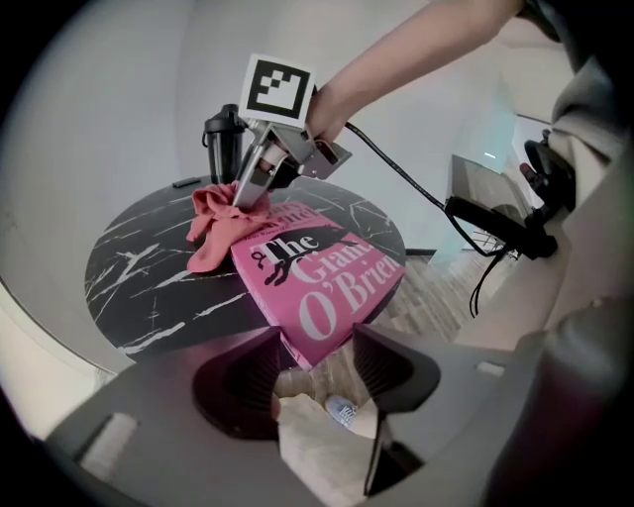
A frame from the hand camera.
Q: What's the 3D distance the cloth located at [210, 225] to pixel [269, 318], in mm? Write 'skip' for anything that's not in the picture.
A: That's roughly 157 mm.
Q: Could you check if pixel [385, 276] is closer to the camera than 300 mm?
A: Yes.
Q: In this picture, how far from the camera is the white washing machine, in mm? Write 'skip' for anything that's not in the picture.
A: skip
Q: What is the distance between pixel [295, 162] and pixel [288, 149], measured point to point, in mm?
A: Around 49 mm, point to point.
